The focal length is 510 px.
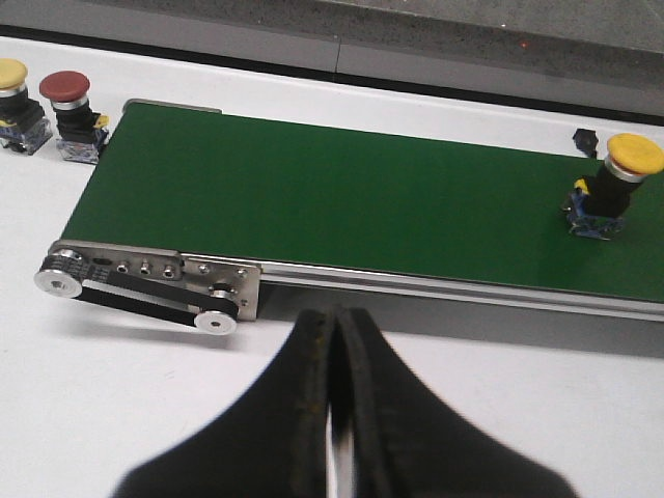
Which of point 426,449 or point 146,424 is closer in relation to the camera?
point 426,449

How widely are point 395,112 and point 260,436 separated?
544 mm

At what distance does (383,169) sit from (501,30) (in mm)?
253

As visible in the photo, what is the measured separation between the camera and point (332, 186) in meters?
0.386

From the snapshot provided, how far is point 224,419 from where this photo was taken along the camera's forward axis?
71mm

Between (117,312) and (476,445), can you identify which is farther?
(117,312)

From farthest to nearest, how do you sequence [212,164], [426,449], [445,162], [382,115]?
[382,115], [445,162], [212,164], [426,449]

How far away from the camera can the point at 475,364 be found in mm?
381

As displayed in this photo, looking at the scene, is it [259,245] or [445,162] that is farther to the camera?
[445,162]

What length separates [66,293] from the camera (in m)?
0.318

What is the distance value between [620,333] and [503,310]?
9.6cm

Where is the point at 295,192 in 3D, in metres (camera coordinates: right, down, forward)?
(-0.028, -0.025, 0.377)

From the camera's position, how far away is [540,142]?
57.6cm

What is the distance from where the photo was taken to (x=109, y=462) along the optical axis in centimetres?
30.4

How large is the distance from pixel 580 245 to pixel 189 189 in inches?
11.38

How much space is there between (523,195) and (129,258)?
0.297 meters

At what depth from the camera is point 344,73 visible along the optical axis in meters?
0.604

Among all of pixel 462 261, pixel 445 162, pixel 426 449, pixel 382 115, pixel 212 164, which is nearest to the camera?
pixel 426 449

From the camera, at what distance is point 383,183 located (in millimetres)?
396

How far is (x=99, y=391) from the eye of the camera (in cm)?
33.1

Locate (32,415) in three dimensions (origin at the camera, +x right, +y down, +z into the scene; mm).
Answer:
(-185, 117, 316)

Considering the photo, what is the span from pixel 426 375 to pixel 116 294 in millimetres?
222

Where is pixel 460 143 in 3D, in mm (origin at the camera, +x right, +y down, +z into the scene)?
(110, -71, 441)
